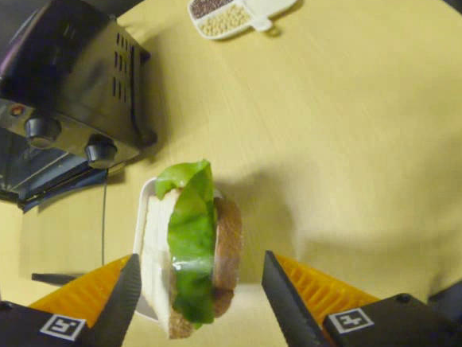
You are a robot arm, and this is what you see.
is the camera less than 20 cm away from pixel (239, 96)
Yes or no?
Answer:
no
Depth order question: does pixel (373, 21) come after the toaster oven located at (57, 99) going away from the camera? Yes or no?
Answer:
yes
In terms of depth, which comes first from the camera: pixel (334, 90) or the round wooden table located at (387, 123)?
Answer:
The nearer one is the round wooden table located at (387, 123).
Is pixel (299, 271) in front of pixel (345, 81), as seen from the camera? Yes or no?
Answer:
yes
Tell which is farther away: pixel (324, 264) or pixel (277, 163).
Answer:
Pixel (277, 163) is farther.
